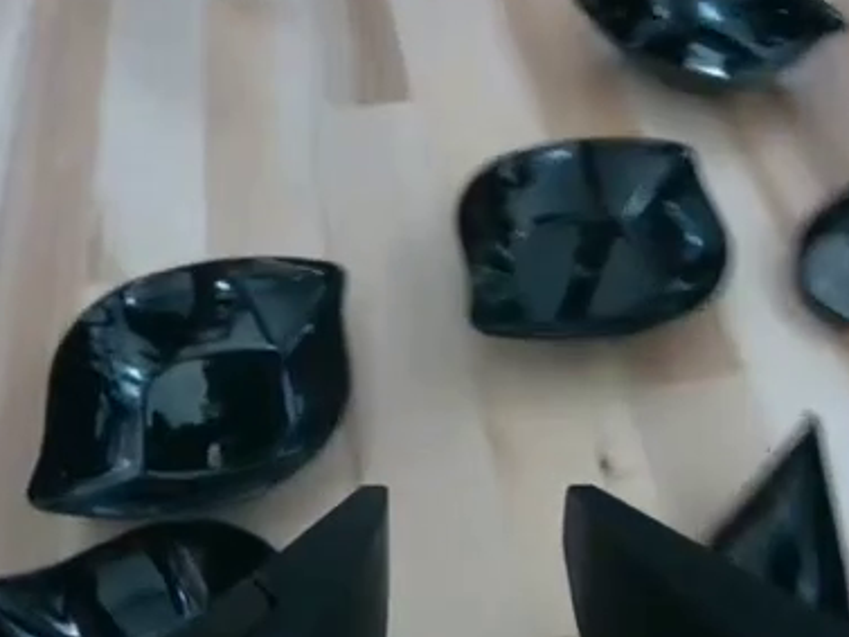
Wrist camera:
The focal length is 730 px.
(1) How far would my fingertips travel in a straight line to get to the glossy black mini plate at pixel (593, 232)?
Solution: Around 16.5 cm.
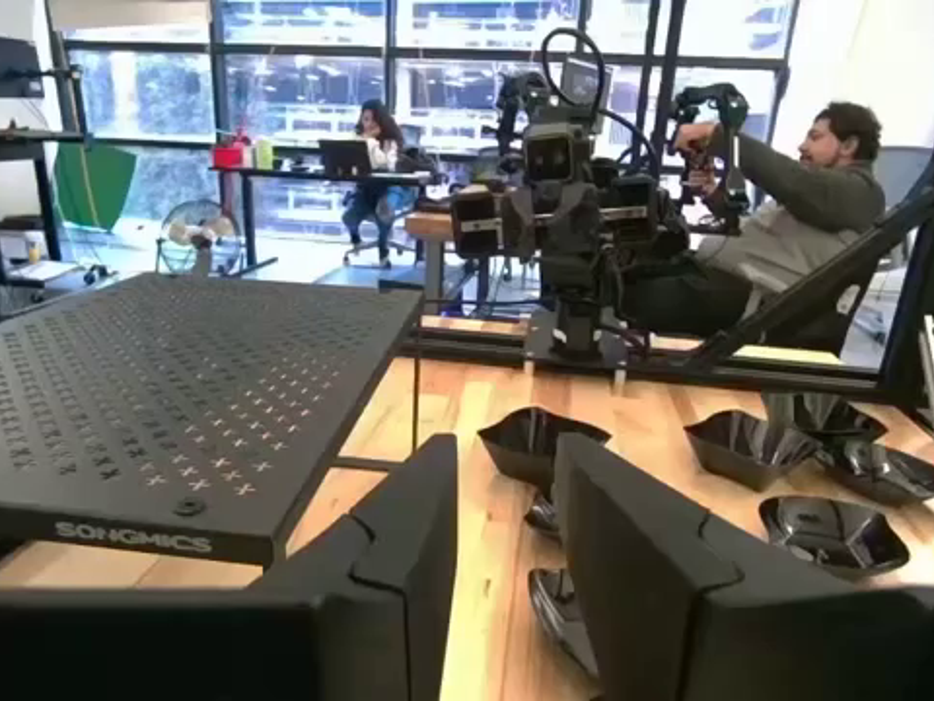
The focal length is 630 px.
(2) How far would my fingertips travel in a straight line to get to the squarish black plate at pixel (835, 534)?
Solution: Around 42.8 cm.
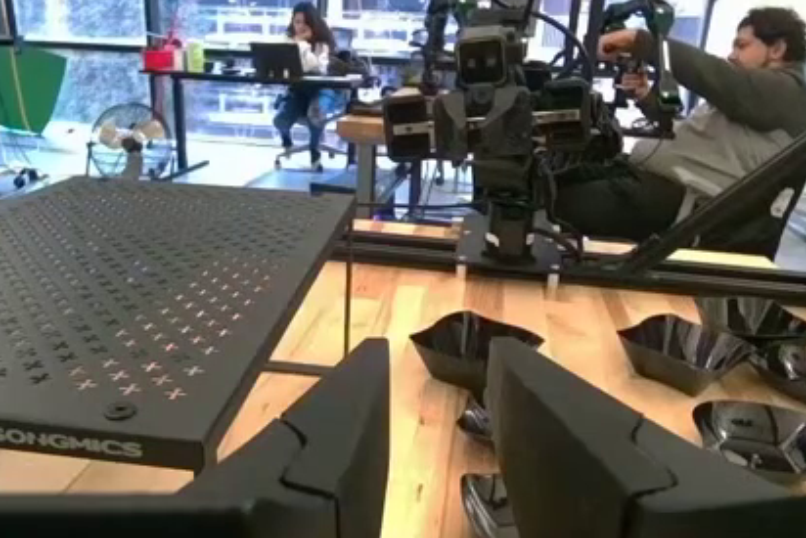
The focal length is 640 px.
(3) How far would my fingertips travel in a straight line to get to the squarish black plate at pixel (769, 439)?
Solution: Around 42.8 cm.
